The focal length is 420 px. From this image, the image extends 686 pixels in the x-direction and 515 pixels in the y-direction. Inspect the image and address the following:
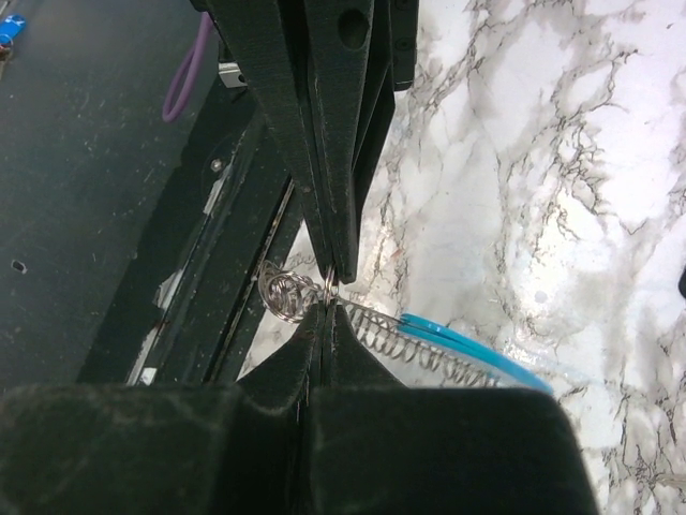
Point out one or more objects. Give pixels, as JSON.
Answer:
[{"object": "silver coil", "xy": [413, 339]}, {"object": "small end ring", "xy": [280, 291]}]

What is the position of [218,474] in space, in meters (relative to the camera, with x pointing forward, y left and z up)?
(0.035, 0.011, -0.018)

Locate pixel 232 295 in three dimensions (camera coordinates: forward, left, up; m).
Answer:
(0.374, 0.101, -0.032)

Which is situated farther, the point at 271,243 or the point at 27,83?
the point at 27,83

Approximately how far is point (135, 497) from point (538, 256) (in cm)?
32.9

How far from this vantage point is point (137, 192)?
428 mm

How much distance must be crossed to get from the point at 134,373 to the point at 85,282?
11.3 cm

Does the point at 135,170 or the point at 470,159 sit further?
the point at 135,170

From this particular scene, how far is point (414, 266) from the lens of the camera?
338mm

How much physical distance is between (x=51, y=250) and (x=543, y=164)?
482 mm

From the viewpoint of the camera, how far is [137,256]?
15.97 inches

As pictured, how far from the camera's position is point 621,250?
30.3cm

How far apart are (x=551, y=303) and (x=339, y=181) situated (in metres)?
0.24

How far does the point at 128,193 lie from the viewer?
0.43 meters

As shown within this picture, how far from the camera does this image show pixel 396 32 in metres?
0.14

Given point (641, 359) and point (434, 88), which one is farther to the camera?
point (434, 88)

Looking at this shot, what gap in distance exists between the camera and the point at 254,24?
107 mm

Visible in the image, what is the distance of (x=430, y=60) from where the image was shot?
0.39 metres
